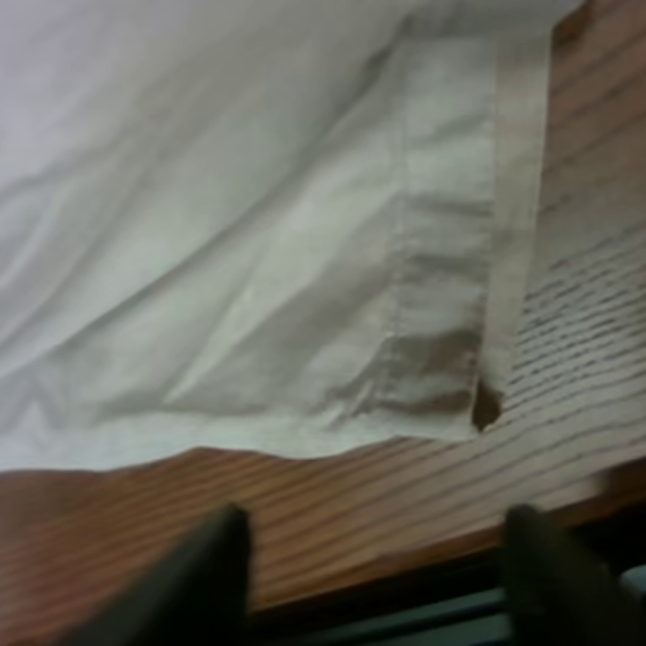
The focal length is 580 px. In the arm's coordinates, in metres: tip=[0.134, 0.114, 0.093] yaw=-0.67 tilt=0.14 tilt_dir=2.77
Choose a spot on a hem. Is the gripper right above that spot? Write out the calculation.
Hem: pixel (433, 323)
Going straight down, the gripper lands at: (416, 303)
Offset right in the picture: about 0.005 m
Offset up in the picture: about -0.003 m
Picture right, in the arm's axes = (cos(yaw), sin(yaw)) = (cos(-0.67), sin(-0.67)) = (0.784, -0.621)
Picture up, in the arm's axes = (-sin(yaw), cos(yaw)) = (0.621, 0.784)
Move = offset right * picture right + offset up * picture up = 0.005 * (0.784, -0.621) + (-0.003) * (0.621, 0.784) = (0.002, -0.005) m
New position = tip + move = (0.134, 0.114) + (0.002, -0.005) = (0.136, 0.109) m
Length of the move = sqrt(0.002^2 + (-0.005)^2) = 0.005 m
Lined up (within 0.02 m)? 0.005 < 0.02, so yes
